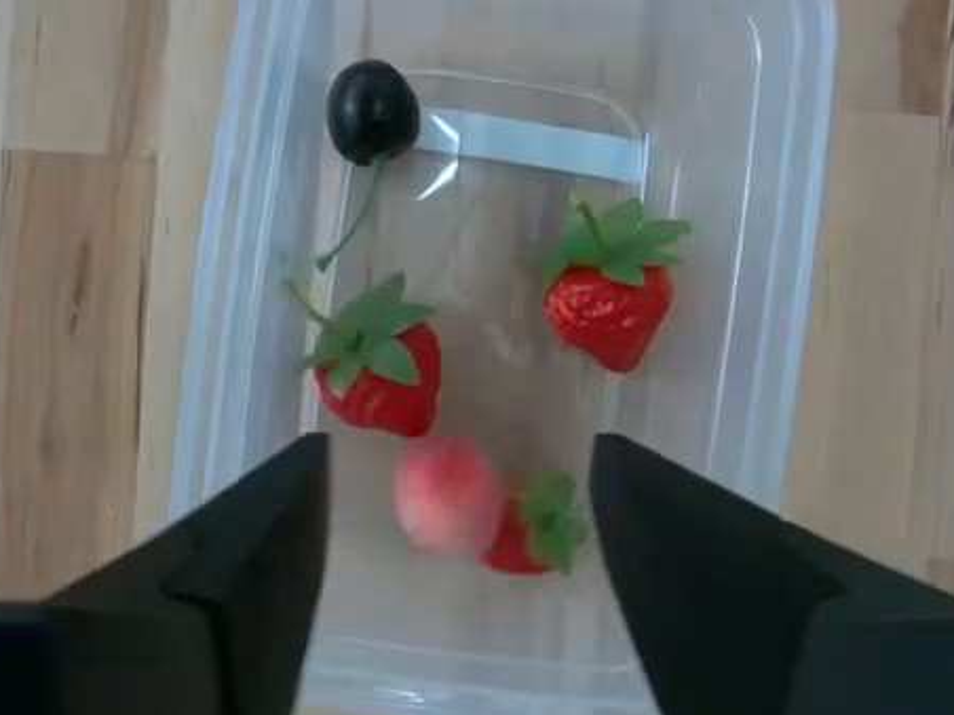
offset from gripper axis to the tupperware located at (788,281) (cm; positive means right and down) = [+6.8, -2.0]
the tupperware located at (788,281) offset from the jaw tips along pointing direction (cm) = 4.3
